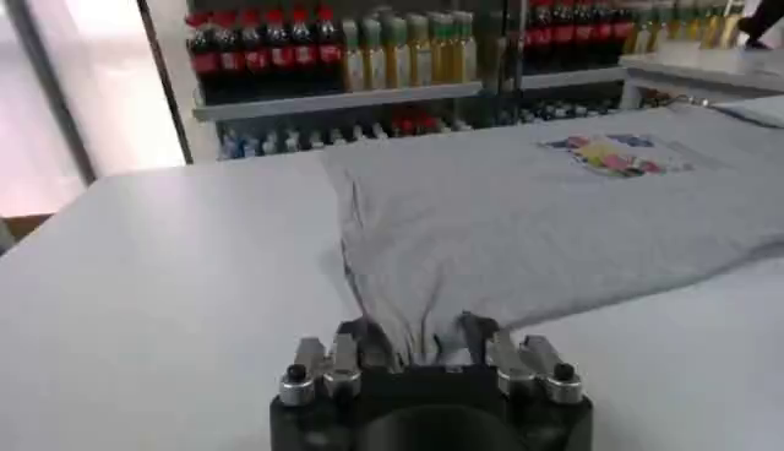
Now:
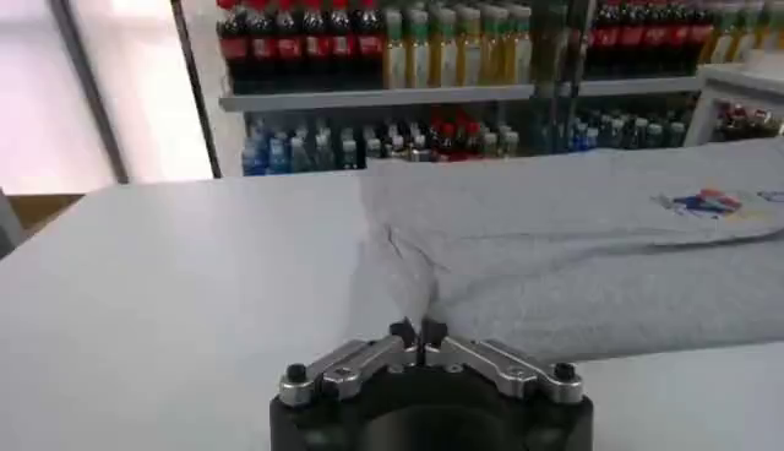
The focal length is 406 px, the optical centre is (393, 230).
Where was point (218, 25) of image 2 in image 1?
[188, 42]
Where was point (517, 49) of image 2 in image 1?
[463, 50]
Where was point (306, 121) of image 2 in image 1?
[276, 127]
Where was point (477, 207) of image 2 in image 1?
[412, 166]
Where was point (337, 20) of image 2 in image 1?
[299, 32]
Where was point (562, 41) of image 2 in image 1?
[502, 41]
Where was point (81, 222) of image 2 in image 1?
[96, 199]
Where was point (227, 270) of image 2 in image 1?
[221, 218]
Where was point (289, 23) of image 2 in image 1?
[254, 37]
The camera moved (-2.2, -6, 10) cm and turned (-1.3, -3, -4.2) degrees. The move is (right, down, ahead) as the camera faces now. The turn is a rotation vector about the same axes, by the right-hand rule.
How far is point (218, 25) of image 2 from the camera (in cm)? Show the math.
Same point in image 1: (188, 42)
Lens distortion: small
With the camera's turn undone = (188, 42) rotated by (1.3, 3, 4.2) degrees = (226, 22)
Disparity in x = 226 − 218 = 8 px, too small to triangulate
Depth by eye ≈ 103.1 cm
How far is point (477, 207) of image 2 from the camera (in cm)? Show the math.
Same point in image 1: (412, 166)
Lens distortion: small
With the camera's turn undone = (412, 166) rotated by (1.3, 3, 4.2) degrees = (438, 159)
Disparity in y = 159 − 207 = -48 px
Pixels from centre = 159 − 230 = -71 px
Depth = (focal length × move down − pixels from centre × move ahead) / disparity = (406 × (-6) − (-71) × 10) / (-48) = (-2436 − (-710)) / (-48) = -1726 / (-48) = 36.0 cm
